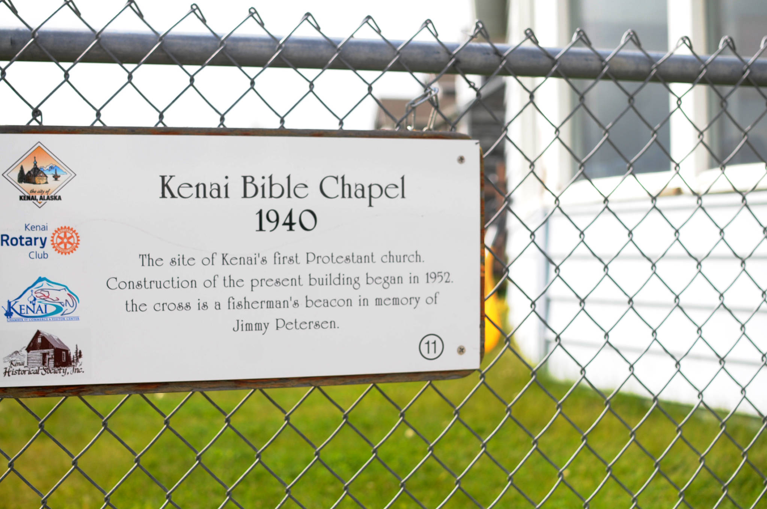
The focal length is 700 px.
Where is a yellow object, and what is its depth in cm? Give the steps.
Pixel: (492, 307)
Endpoints: (488, 250), (494, 347)
Apparent size = √((494 - 488)² + (347 - 250)²) = 97 px
Physical size ≈ 48.0 cm
Distance from the camera = focal length · physical size / apparent size = 700 · 48.0 / 97 = 346.4 cm
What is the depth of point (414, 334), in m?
1.251
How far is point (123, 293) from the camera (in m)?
1.194
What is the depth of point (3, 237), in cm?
117.1
